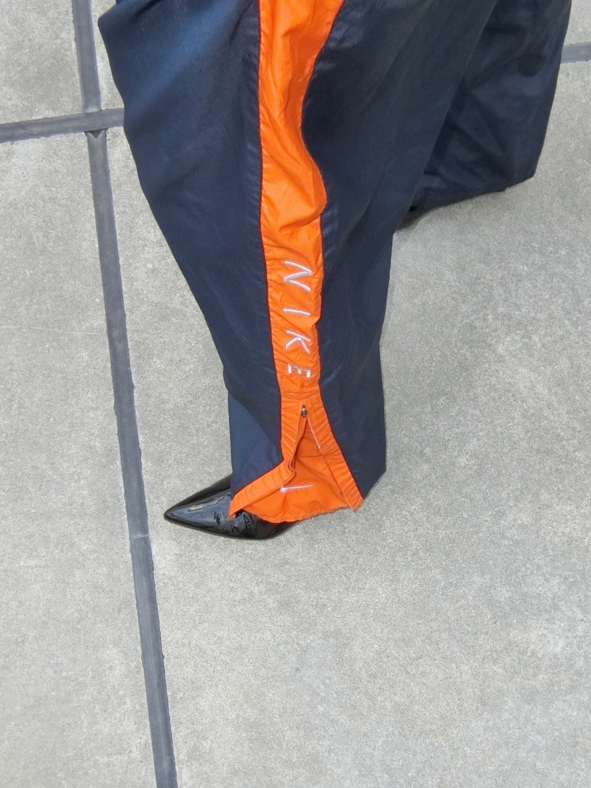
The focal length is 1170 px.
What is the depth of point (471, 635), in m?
1.344
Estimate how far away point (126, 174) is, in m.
1.495
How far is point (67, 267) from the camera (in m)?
1.461
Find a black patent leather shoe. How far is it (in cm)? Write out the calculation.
Position in the image: (217, 517)
Edge pixels: (172, 506), (285, 529)
Size in pixels = √((285 − 172)² + (529 − 506)²) = 115 px
Actual size ≈ 13.5 cm
Depth = focal length × actual size / size in pixels = 1170 × 13.5 / 115 = 137.3 cm
